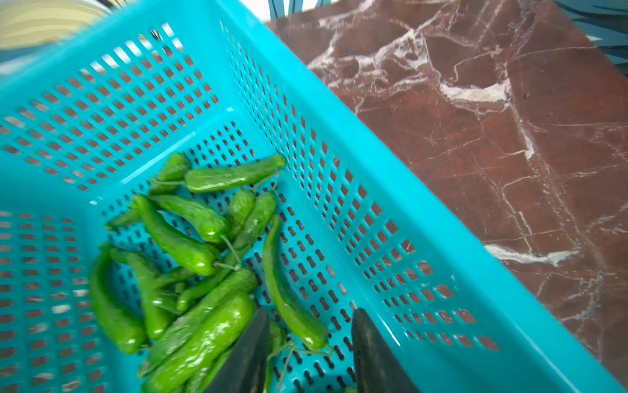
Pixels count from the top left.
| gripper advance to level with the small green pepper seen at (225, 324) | 3.6 centimetres. |
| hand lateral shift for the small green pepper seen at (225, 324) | 5.8 centimetres to the left. |
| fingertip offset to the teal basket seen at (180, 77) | 13.3 centimetres to the left; 8.7 centimetres up; 18.6 centimetres forward. |
